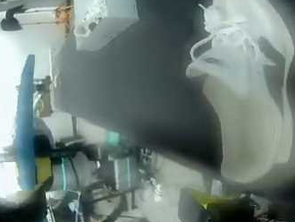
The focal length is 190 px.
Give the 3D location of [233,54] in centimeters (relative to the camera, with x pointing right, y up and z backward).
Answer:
(9.4, 6.1, -18.3)

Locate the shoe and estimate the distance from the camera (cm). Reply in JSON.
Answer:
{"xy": [246, 83], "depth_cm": 17.6}

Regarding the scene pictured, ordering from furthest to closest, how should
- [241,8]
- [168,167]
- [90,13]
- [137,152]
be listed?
[137,152] → [168,167] → [90,13] → [241,8]

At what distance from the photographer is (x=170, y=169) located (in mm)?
1678

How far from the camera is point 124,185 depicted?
2043 mm

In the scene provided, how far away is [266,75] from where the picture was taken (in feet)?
0.621

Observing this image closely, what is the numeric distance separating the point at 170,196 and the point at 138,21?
1625 millimetres

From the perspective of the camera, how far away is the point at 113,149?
7.481 ft

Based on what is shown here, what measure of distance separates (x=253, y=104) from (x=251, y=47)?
66mm

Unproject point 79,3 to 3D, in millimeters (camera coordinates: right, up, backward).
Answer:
(-265, 465, -672)

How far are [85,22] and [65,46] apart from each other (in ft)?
3.311

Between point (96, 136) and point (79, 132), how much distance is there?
1.685 m

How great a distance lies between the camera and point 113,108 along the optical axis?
2.456 feet

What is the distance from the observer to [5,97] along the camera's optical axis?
137.92 inches

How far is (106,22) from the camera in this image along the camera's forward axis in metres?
0.505

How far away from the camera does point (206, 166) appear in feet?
1.217

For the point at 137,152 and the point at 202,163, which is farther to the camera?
the point at 137,152

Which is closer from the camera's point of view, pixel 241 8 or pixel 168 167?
pixel 241 8
